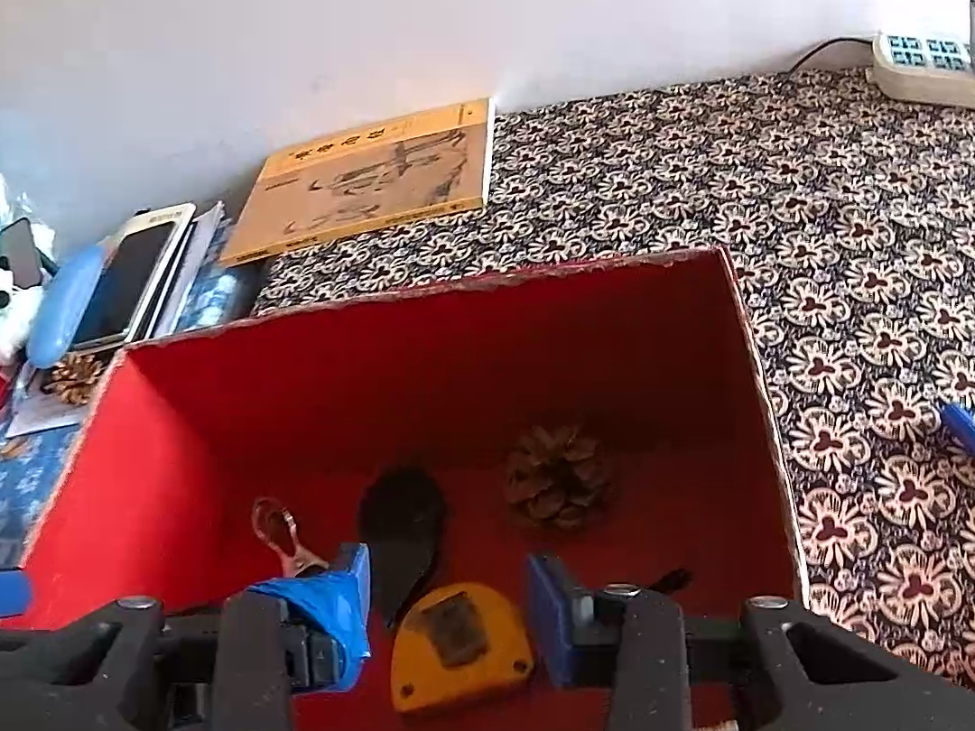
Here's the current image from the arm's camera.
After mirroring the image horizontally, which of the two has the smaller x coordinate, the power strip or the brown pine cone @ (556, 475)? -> the power strip
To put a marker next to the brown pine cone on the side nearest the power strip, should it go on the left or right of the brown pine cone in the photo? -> right
